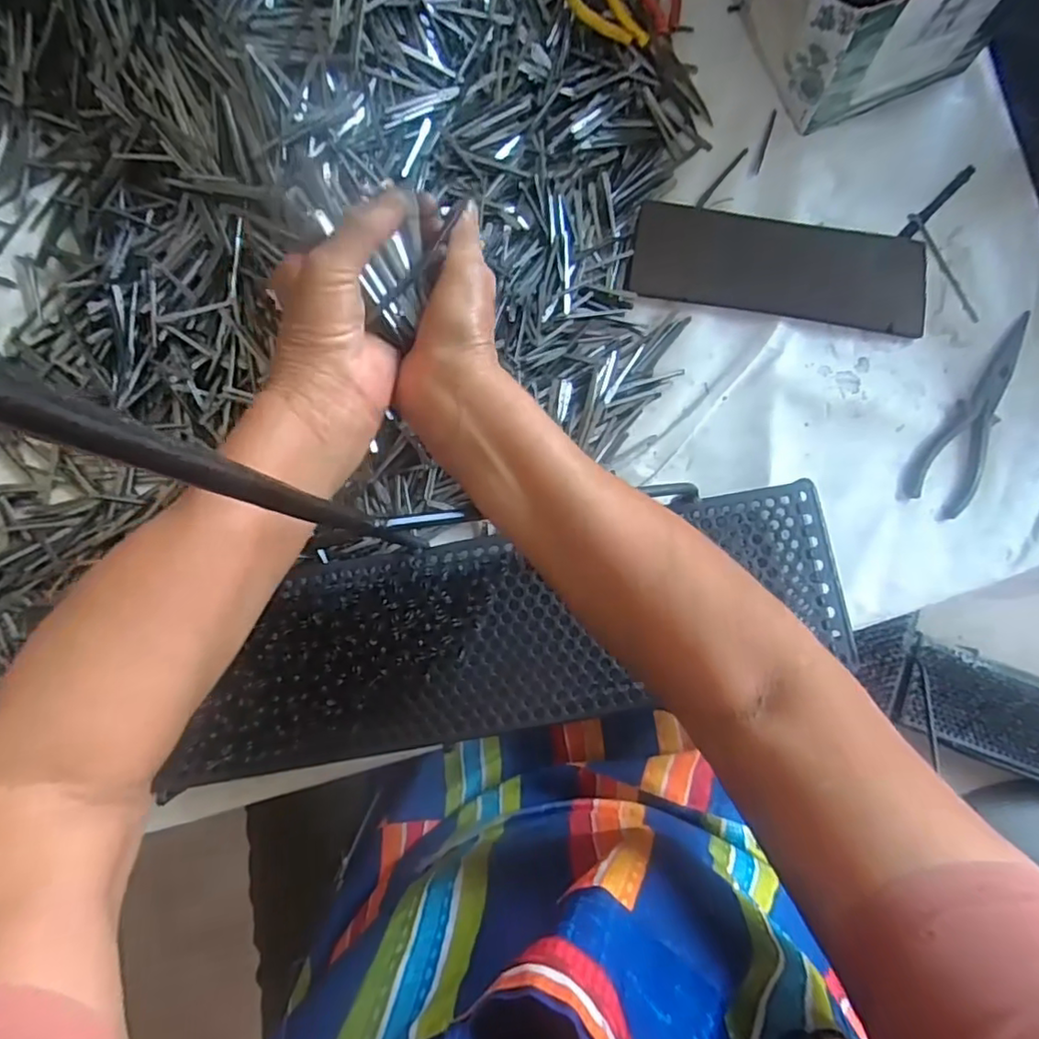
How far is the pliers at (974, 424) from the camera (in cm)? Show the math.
Edges: (1024, 311), (917, 498)
Real size across the view ~ 18.6 cm
Apparent size = sqrt((1024 - 917)**2 + (498 - 311)**2) = 215 px
Focal length ~ 620 px
Distance from the camera = focal length * real size / apparent size = 620 * 18.6 / 215 = 53.6 cm
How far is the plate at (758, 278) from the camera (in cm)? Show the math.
Edges: (633, 244), (925, 291)
Real size across the view ~ 25.9 cm
Apparent size = sqrt((925 - 633)**2 + (291 - 244)**2) = 296 px
Distance from the camera = focal length * real size / apparent size = 620 * 25.9 / 296 = 54.2 cm
